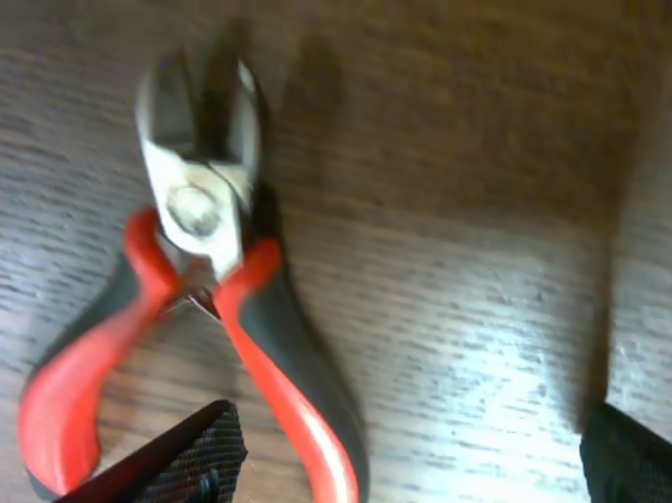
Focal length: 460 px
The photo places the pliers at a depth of 7.0 cm.
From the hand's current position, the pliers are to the left.
